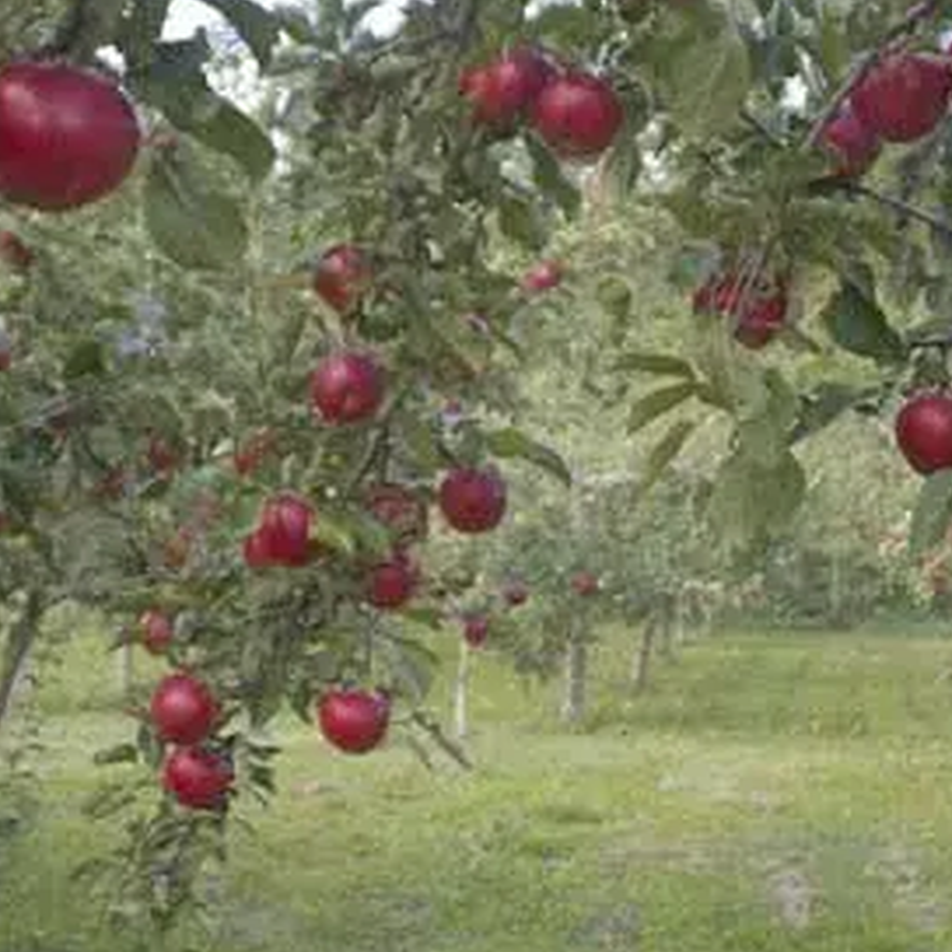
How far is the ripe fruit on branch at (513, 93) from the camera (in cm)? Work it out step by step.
Opposite edges: (468, 110), (552, 63)
Real size ~ 12.9 cm
Apparent size = sqrt((552 - 468)**2 + (110 - 63)**2) = 96 px
Focal length ~ 1670 px
Depth = focal length * real size / apparent size = 1670 * 12.9 / 96 = 224.4 cm
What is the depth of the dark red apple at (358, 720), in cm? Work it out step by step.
Opposite edges: (316, 720), (389, 720)
Real size ~ 13.3 cm
Apparent size = 389 - 316 = 73 px
Depth = focal length * real size / apparent size = 1670 * 13.3 / 73 = 304.3 cm
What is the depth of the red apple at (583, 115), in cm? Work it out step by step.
Opposite edges: (530, 115), (624, 115)
Real size ~ 12.2 cm
Apparent size = 624 - 530 = 94 px
Depth = focal length * real size / apparent size = 1670 * 12.2 / 94 = 216.7 cm
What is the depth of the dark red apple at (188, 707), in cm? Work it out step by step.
Opposite edges: (184, 671), (184, 744)
Real size ~ 13.1 cm
Apparent size = 744 - 671 = 73 px
Depth = focal length * real size / apparent size = 1670 * 13.1 / 73 = 299.7 cm
